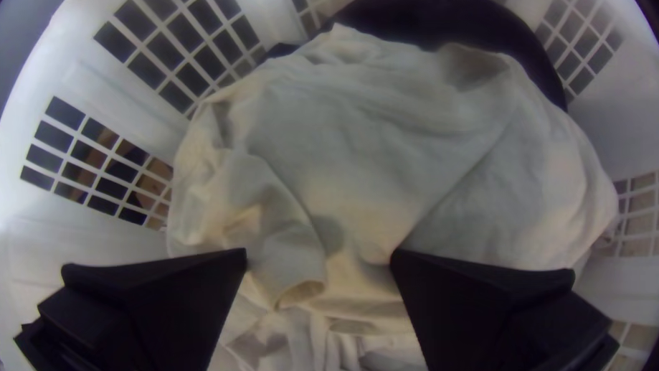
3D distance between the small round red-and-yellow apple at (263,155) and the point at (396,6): Not found.
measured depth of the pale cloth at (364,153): 123 millimetres.
